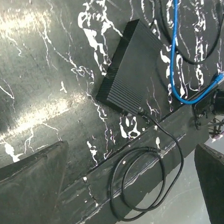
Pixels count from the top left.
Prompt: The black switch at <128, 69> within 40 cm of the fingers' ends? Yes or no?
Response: yes

